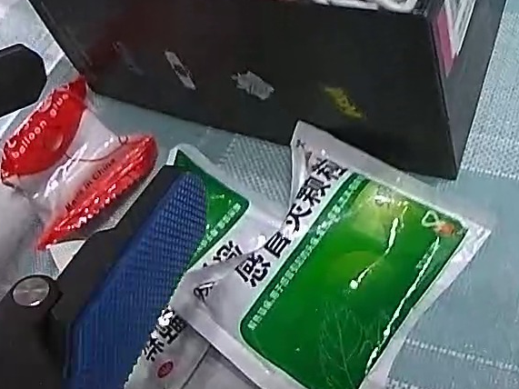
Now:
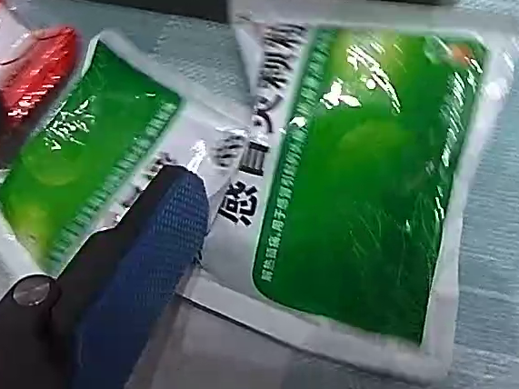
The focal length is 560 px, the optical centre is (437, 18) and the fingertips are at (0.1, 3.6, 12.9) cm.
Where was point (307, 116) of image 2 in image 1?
[325, 230]
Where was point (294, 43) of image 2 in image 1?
[332, 177]
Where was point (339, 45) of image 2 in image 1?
[364, 191]
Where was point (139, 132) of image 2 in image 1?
[212, 224]
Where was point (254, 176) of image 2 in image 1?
[272, 256]
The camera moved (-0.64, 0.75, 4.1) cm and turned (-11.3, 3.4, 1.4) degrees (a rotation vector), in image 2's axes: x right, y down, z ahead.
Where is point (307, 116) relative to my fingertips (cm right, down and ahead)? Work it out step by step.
In image 1: (325, 230)
Lens distortion: too large to triangulate
Estimated depth ≈ 12.0 cm
Right of the camera ≈ -2.9 cm
Down from the camera ≈ 2.2 cm
Offset = (right, down, depth) − fingertips = (-2.9, 2.2, 12.0) − (0.1, 3.6, 12.9) = (-3.0, -1.4, -0.9) cm
Is that point where the fingertips would close? maybe
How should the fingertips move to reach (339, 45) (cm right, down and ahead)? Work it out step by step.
In image 1: (364, 191)
Lens distortion: too large to triangulate
Estimated depth ≈ 12.6 cm
Right of the camera = (x − centre x) × depth ÷ focal length = (339 − 437) × 12.6 ÷ 560 = -2.2 cm
Down from the camera = (y − centre y) × depth ÷ focal length = (45 − 18) × 12.6 ÷ 560 = 0.6 cm
Offset = (right, down, depth) − fingertips = (-2.2, 0.6, 12.6) − (0.1, 3.6, 12.9) = (-2.3, -3.0, -0.3) cm
Is that point where the fingertips would close? no
